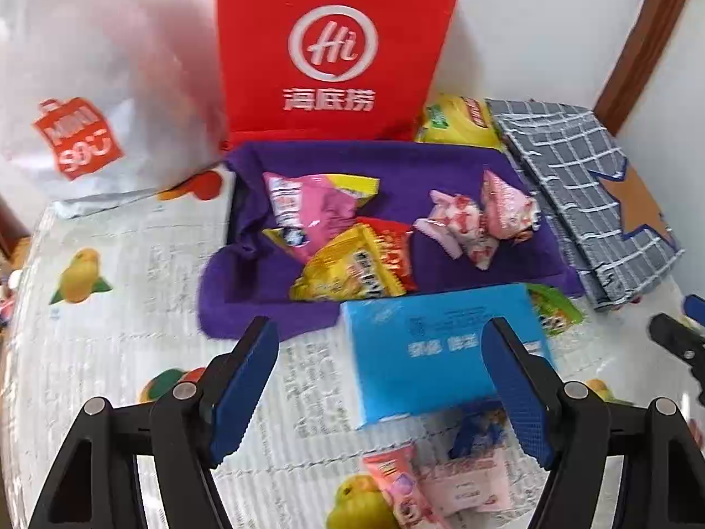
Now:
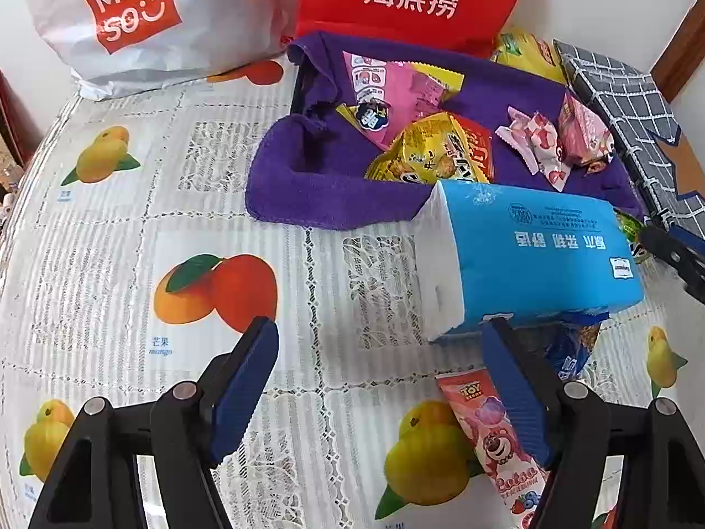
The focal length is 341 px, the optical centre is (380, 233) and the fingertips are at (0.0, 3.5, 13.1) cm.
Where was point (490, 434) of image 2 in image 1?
[403, 502]
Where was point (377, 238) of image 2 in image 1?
[307, 345]
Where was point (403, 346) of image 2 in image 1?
[332, 434]
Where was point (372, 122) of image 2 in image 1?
[295, 239]
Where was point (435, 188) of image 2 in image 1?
[343, 311]
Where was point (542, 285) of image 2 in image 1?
[436, 387]
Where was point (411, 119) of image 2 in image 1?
[326, 238]
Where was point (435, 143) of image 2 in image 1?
[340, 268]
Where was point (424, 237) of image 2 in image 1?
[343, 346]
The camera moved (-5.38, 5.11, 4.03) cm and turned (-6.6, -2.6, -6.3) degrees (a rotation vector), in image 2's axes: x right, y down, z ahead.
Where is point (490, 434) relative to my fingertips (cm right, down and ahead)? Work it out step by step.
Same point in image 1: (403, 502)
Lens distortion: too large to triangulate
Depth by eye: about 15.3 cm
Right of the camera: about 5.9 cm
Down from the camera: about 10.8 cm
Offset = (right, down, depth) - fingertips = (5.9, 10.8, 15.3) - (0.0, 3.5, 13.1) = (5.9, 7.3, 2.2) cm
Between the fingers? no
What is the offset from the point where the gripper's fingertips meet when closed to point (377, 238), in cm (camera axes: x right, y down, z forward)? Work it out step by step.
Same point in image 1: (307, 345)
Lens distortion: too large to triangulate
Depth by eye: about 23.3 cm
Right of the camera = (x - centre x) * depth / focal length = (377 - 380) * 23.3 / 341 = -0.2 cm
Down from the camera = (y - centre y) * depth / focal length = (238 - 233) * 23.3 / 341 = 0.3 cm
Offset = (right, down, depth) - fingertips = (-0.2, 0.3, 23.3) - (0.0, 3.5, 13.1) = (-0.2, -3.2, 10.2) cm
Between the fingers? no
